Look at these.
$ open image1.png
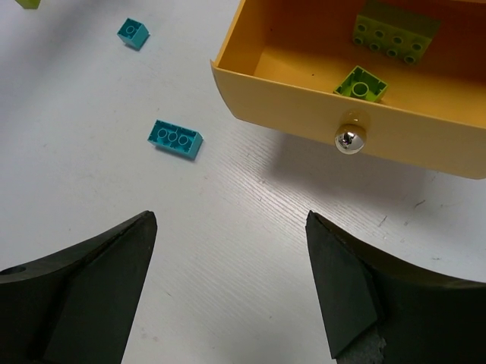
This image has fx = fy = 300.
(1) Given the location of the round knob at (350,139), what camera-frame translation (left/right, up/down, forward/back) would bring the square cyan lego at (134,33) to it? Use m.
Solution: 0.243 meters right, 0.198 meters down, 0.232 meters back
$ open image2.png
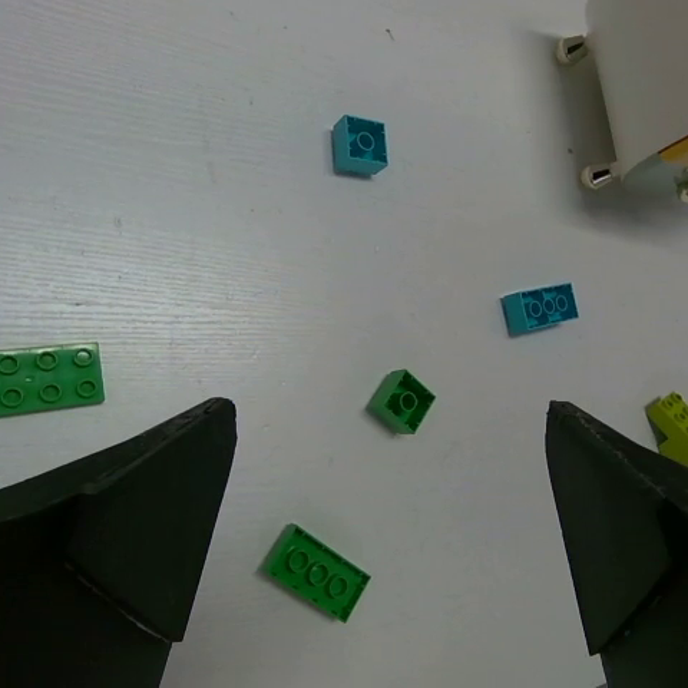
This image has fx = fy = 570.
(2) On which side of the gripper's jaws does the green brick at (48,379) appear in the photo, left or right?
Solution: Left
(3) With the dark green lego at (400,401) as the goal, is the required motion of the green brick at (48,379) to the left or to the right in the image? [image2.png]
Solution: Right
